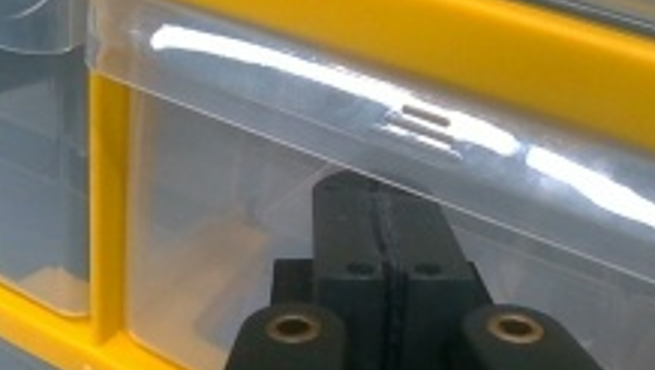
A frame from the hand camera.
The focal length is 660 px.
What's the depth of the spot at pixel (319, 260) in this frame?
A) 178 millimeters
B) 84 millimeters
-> B
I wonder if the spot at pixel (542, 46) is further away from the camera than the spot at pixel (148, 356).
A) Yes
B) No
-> B
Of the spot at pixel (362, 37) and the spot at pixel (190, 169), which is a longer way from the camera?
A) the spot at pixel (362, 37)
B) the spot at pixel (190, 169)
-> B
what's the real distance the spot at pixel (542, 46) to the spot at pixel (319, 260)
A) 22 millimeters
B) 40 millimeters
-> B
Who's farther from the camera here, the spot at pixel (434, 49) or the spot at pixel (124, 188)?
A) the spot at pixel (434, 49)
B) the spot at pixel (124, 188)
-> B
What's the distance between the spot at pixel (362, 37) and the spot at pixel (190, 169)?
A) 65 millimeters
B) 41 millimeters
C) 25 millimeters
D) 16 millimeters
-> B
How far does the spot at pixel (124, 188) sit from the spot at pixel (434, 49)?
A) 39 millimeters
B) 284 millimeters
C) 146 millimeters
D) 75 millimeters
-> D
